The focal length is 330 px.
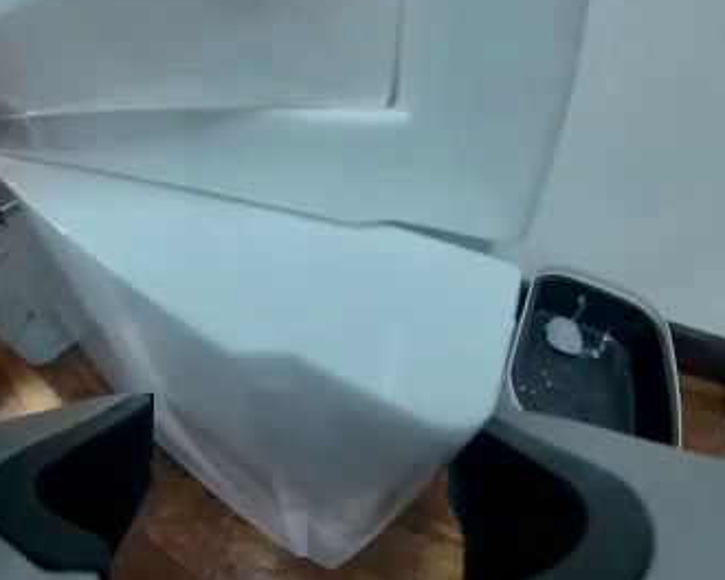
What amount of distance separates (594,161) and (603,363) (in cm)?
22.6

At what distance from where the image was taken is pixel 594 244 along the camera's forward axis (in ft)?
1.23

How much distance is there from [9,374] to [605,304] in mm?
874

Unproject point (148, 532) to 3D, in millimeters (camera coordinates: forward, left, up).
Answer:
(280, 219, -277)

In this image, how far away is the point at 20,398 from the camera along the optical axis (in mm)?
346

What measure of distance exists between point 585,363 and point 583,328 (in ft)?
0.16

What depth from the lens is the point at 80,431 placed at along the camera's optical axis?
56mm

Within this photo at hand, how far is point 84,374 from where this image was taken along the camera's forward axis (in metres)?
0.40

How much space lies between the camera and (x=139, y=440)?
74 mm

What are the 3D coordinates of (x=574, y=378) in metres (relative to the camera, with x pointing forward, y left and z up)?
(0.342, -0.232, -0.101)

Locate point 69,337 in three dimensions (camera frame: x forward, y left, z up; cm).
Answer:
(42.6, 48.1, -9.6)

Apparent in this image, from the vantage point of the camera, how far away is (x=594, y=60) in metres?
0.25

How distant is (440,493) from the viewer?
1.189 ft

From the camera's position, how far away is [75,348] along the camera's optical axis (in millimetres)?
432

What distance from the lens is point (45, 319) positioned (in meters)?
0.38
